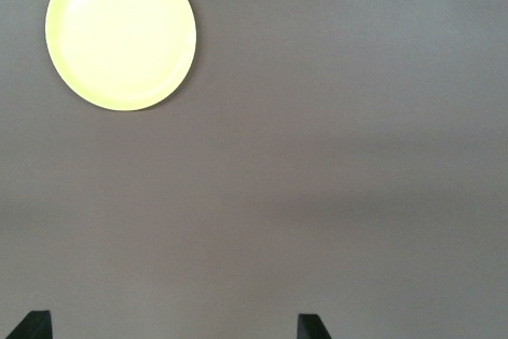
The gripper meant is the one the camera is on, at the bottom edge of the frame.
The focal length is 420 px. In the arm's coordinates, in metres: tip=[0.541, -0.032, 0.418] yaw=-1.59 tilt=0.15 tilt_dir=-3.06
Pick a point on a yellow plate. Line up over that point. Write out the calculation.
Yellow plate: pixel (121, 29)
Where the gripper would land: (190, 135)
Error right in the image ≈ -0.085 m
Error up in the image ≈ 0.137 m
Image right, in the arm's axes = (cos(yaw), sin(yaw)) = (cos(-1.59), sin(-1.59)) = (-0.019, -1.000)
Image up, in the arm's axes = (-sin(yaw), cos(yaw)) = (1.000, -0.019)
Move = error right × image right + error up × image up = -0.085 × (-0.019, -1.000) + 0.137 × (1.000, -0.019) = (0.139, 0.082) m
New position = tip + move = (0.541, -0.032) + (0.139, 0.082) = (0.680, 0.050) m
Distance to move = √(0.139² + 0.082²) = 0.161 m
Lined up to begin with (within 0.02 m)? 0.161 ≥ 0.02, so no
